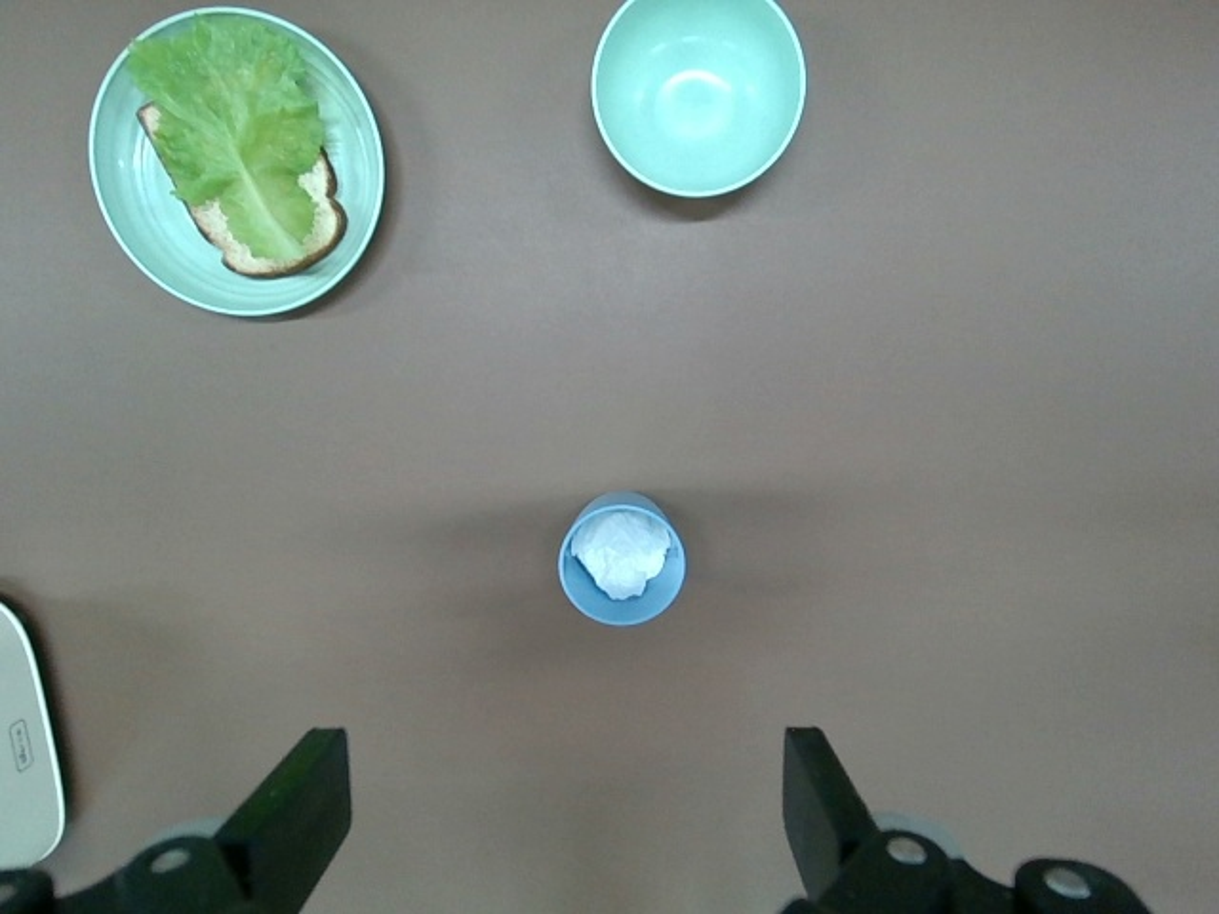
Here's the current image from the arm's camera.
is the sky-blue cup seen at (633, 610) thinner than 56 millimeters across nope
What's the distance from my viewpoint to the sky-blue cup seen at (633, 610)? [mm] Reply in plain English. Looks like 508 millimeters.
